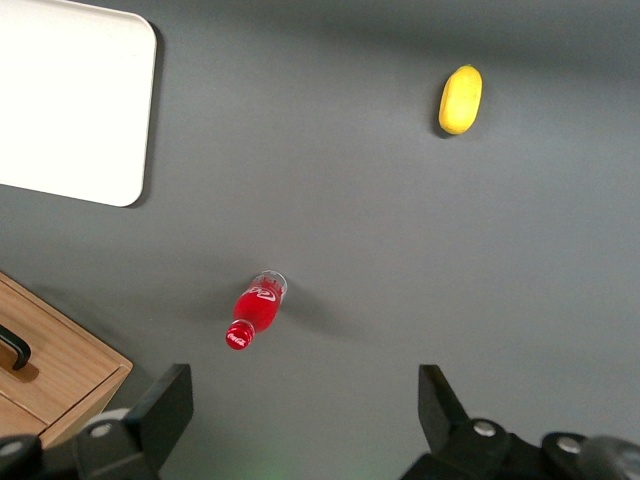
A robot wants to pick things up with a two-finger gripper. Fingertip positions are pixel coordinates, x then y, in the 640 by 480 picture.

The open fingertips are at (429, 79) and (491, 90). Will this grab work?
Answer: Yes

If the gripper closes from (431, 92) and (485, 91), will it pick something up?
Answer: Yes

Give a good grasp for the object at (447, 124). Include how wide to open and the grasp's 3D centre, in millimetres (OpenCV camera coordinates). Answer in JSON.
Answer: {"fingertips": [[433, 97], [481, 105]], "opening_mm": 67, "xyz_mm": [184, -193, 532]}

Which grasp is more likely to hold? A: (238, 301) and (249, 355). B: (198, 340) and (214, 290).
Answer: A

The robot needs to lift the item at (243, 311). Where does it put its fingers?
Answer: [[234, 302], [260, 351]]

